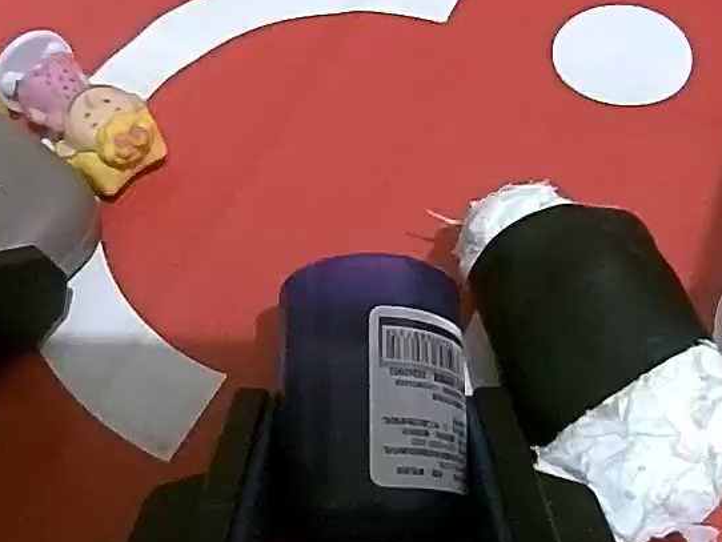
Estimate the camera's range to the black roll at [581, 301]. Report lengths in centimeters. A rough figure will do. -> 11 cm.
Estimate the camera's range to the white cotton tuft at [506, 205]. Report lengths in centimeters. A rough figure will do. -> 13 cm.
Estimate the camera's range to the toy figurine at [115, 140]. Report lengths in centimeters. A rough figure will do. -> 16 cm.
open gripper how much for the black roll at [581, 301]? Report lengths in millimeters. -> 30 mm.
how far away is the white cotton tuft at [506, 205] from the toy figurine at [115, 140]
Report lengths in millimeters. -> 78 mm.
